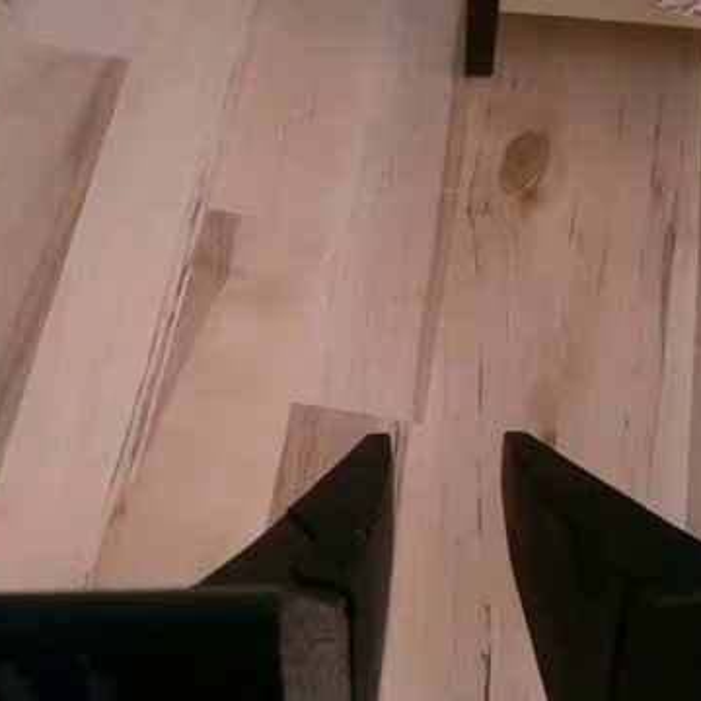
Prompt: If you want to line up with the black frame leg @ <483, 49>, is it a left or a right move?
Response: Horizontally, the black frame leg @ <483, 49> is offset from the gripper to the right.

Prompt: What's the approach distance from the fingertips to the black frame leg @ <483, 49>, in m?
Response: Along the gripper's pointing direction, the black frame leg @ <483, 49> lies ahead of the fingertips by 0.170 m.

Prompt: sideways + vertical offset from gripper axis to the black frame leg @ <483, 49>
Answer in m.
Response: Aligning the claw with the black frame leg @ <483, 49> in the tool frame takes 0.024 m to the right and 0.080 m up.

